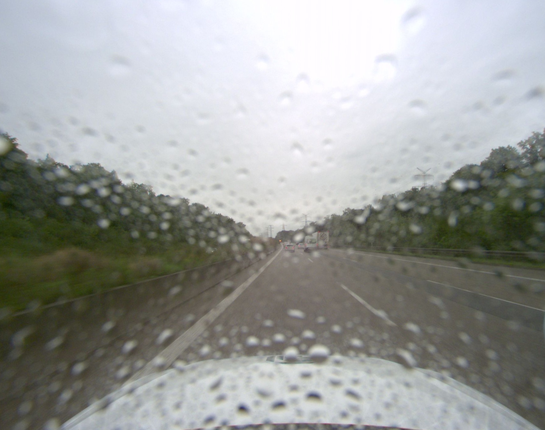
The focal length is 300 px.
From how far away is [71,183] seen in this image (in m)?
58.1

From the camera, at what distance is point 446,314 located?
19.1ft

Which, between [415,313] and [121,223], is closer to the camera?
[415,313]

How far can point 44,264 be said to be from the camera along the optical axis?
4.63 meters

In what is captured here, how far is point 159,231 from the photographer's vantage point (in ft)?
257

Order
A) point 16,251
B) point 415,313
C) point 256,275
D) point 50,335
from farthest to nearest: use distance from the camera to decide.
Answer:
point 256,275 → point 415,313 → point 16,251 → point 50,335

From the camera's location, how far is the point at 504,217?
74.5 feet

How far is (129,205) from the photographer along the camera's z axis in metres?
80.5

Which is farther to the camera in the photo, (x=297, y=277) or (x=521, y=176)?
(x=521, y=176)

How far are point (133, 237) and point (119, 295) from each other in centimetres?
5925

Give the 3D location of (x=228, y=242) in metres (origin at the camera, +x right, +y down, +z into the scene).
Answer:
(-2.98, 1.99, 21.10)

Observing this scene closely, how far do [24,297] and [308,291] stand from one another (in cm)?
698

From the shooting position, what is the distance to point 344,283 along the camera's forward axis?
10.8m

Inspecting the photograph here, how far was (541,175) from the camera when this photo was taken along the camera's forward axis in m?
20.8

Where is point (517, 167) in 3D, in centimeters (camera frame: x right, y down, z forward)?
(6331, -1191, 7534)

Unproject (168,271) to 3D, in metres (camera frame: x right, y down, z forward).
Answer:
(-2.61, 1.44, 7.65)

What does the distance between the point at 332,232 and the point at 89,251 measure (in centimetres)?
6212

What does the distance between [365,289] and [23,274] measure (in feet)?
27.5

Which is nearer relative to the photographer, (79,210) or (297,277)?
(297,277)

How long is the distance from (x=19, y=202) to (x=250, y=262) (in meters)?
45.4

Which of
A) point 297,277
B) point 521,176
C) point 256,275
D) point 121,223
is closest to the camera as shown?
point 297,277

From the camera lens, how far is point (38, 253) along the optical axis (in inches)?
190

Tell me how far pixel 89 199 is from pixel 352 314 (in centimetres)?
7008
